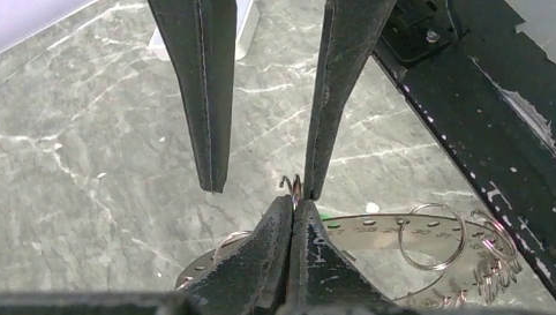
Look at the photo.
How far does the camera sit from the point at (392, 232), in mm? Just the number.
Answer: 361
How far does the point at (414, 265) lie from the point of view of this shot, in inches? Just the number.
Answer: 13.2
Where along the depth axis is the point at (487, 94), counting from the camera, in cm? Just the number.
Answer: 40.0
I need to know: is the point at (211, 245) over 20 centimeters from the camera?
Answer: Yes.
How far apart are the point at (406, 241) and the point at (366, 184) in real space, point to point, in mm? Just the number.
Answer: 65
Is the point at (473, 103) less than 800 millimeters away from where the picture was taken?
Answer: Yes.
